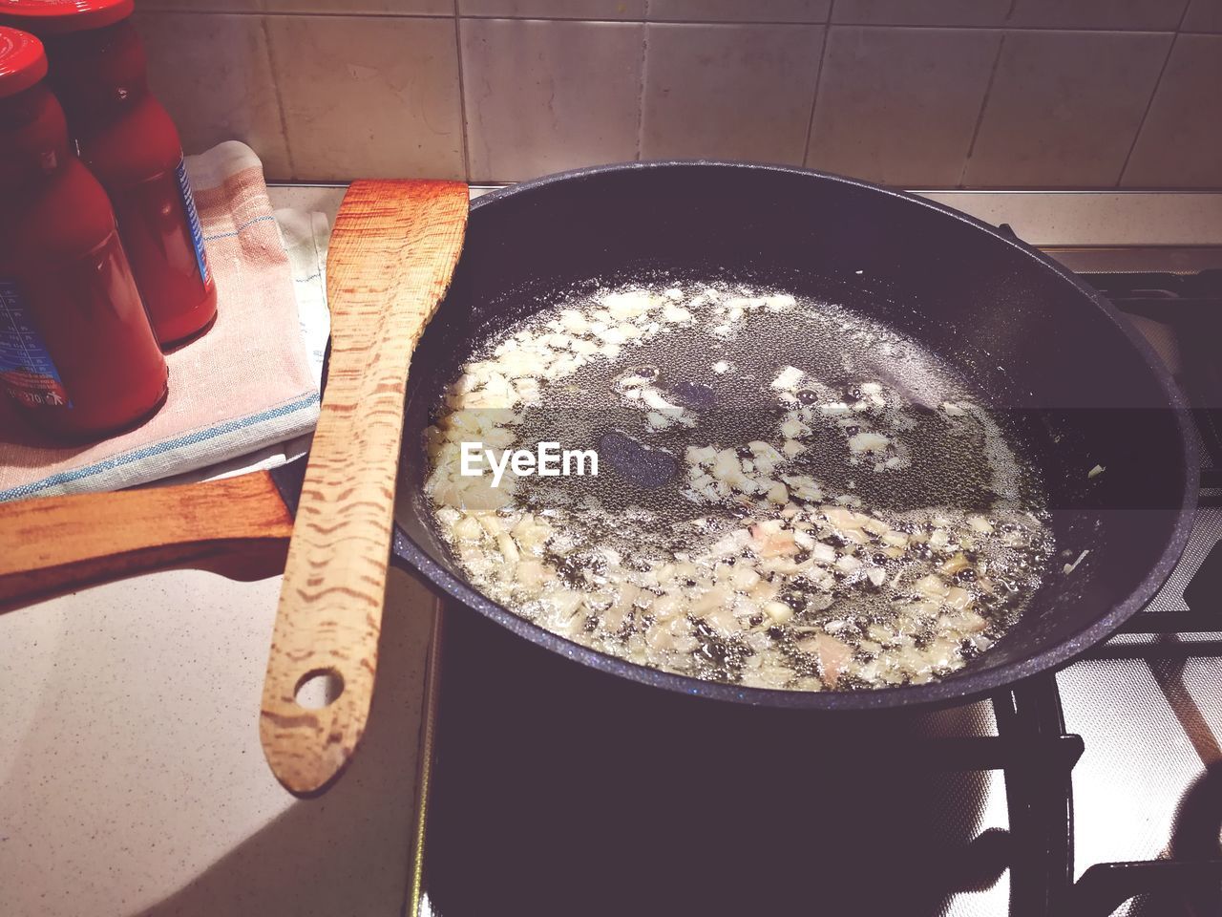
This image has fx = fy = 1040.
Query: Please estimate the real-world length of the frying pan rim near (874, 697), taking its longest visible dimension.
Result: 282 millimeters
